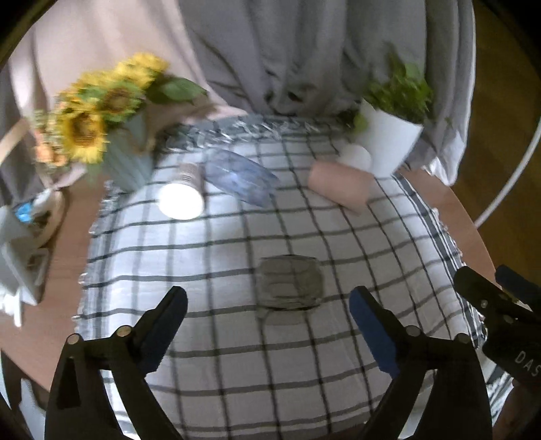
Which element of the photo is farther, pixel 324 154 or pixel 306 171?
pixel 324 154

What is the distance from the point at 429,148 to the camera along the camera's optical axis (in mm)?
375

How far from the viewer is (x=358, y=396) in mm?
178

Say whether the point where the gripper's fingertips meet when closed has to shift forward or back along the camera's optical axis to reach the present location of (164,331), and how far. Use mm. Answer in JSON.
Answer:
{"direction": "back", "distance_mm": 52}

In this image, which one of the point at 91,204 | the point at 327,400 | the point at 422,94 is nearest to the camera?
the point at 327,400

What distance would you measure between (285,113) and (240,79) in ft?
0.482

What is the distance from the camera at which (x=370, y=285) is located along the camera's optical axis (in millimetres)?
268

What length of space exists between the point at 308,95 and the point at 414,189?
1.046 feet

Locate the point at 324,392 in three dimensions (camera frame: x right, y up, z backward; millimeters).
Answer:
(67, -194, -186)

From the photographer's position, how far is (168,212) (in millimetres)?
314

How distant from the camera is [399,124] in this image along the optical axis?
28.6cm

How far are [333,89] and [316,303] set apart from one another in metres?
0.446

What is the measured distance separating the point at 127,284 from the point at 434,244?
0.540 m

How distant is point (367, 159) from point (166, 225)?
38.8 centimetres

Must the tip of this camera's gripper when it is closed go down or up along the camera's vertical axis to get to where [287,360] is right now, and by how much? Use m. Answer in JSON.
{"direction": "down", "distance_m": 0.121}

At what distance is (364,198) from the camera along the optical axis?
295 millimetres

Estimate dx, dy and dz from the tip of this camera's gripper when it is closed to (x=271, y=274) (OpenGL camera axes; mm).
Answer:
(5, -26, -146)

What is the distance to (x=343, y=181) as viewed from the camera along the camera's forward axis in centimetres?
31.1

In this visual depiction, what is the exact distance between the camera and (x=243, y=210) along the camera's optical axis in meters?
0.342

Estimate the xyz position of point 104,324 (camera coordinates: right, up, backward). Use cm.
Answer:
(-24.5, -14.2, -21.5)

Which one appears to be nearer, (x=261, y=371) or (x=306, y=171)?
(x=261, y=371)

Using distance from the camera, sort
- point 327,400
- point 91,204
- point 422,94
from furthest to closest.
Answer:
1. point 91,204
2. point 422,94
3. point 327,400

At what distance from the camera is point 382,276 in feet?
0.903

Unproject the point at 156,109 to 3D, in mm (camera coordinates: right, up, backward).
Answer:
(-256, 275, -366)

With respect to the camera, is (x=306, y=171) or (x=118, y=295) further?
(x=306, y=171)

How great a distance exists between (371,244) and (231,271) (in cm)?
22.2

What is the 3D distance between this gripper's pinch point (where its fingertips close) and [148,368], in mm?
88
